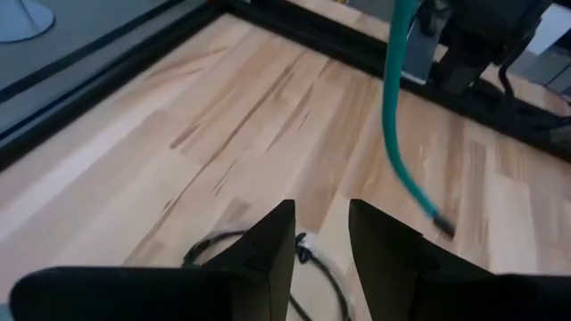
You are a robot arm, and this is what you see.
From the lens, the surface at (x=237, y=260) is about 0.06m away.
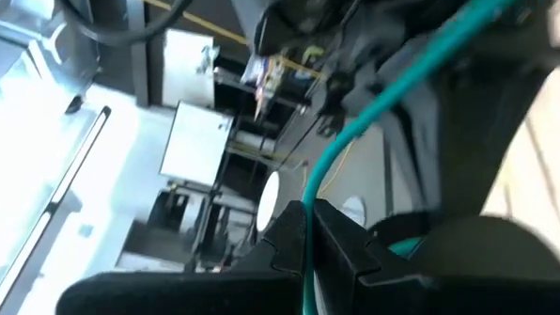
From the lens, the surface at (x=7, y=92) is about 2.85m away.
